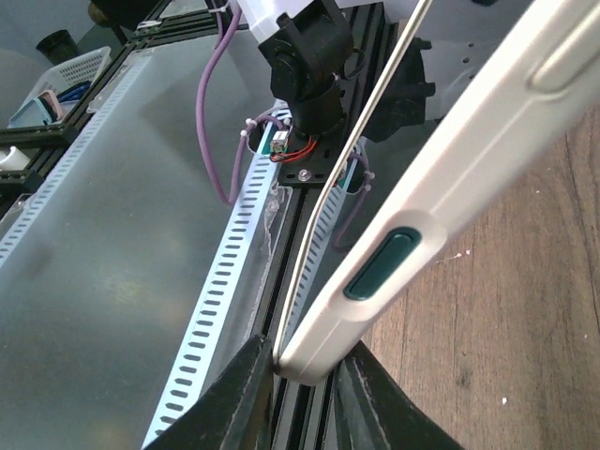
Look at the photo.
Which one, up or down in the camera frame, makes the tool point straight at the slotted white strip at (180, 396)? Down, in the camera frame.
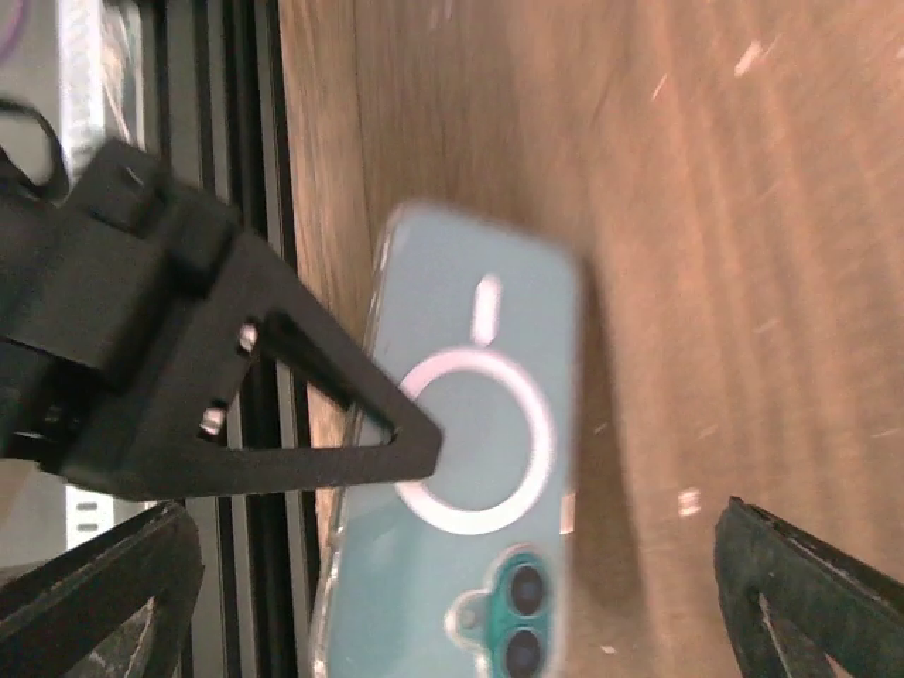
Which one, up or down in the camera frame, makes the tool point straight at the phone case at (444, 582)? Down, in the camera frame.
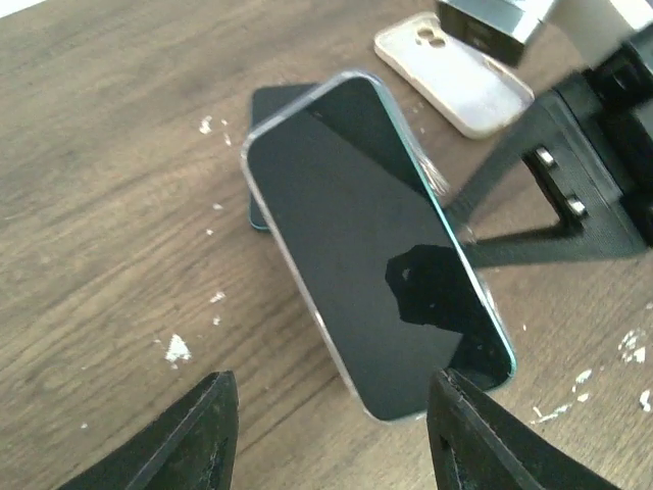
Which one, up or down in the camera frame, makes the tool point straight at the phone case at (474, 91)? Up, in the camera frame.
